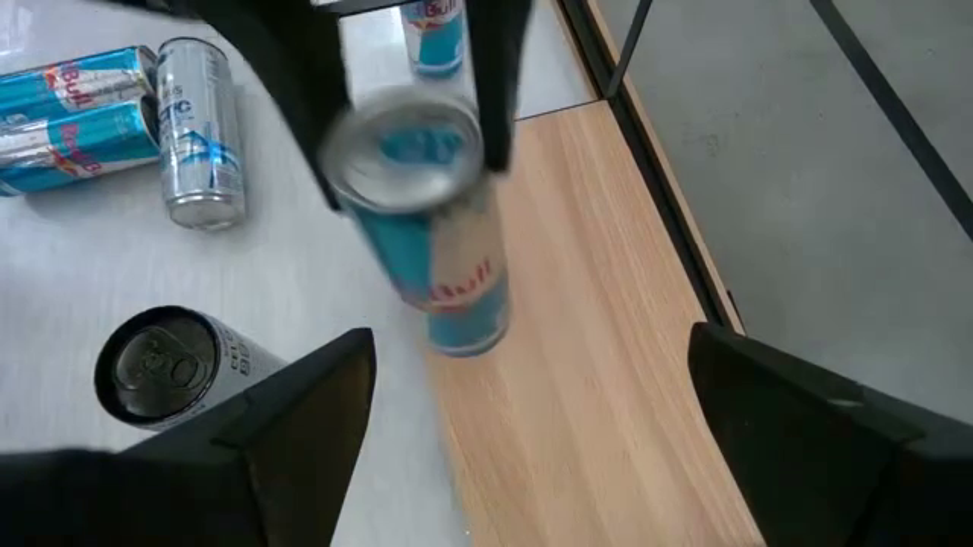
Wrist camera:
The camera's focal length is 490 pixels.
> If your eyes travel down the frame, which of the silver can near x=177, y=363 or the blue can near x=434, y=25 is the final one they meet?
the silver can
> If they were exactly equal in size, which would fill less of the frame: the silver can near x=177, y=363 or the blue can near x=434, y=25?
the blue can
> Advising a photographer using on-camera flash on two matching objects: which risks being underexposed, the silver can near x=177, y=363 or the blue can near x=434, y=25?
the blue can
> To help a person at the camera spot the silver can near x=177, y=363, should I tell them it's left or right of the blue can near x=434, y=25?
left
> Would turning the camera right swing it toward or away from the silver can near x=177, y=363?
away from
